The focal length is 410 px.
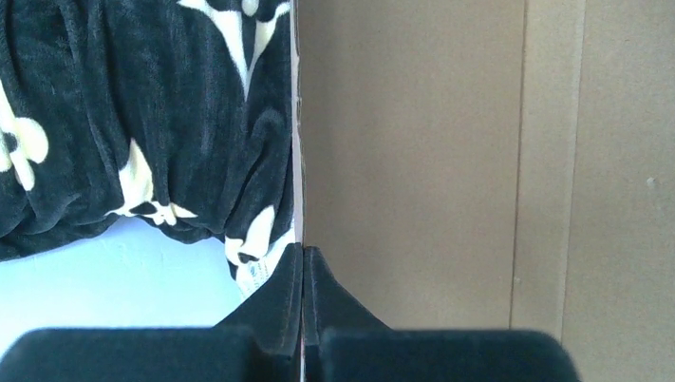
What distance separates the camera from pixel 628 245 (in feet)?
0.635

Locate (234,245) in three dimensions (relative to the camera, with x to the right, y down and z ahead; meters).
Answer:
(-0.124, 0.066, 0.485)

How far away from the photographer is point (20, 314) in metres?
0.479

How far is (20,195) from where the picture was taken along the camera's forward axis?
15.88 inches

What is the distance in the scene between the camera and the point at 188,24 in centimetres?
36.4

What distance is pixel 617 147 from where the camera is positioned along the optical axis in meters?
0.197

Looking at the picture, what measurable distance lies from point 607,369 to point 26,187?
499 mm

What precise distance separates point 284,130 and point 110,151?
0.170 metres

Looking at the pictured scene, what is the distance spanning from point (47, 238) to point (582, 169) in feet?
1.899

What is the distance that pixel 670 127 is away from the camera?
0.180m

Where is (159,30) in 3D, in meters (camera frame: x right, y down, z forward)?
(-0.161, -0.145, 0.362)

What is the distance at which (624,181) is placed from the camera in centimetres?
19.5

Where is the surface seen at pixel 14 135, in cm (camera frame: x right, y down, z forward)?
(-30.8, -5.3, 36.9)

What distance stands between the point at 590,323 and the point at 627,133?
0.306 feet

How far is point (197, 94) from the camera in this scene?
1.240ft

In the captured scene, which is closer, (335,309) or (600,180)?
(335,309)

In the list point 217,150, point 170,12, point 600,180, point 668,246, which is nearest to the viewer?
point 668,246

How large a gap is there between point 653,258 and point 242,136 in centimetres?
32.4

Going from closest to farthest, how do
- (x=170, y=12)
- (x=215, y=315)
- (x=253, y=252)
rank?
(x=170, y=12) → (x=253, y=252) → (x=215, y=315)

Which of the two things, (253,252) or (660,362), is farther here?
(253,252)

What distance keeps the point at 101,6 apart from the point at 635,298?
450mm

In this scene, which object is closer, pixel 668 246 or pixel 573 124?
pixel 668 246

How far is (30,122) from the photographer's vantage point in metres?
0.365
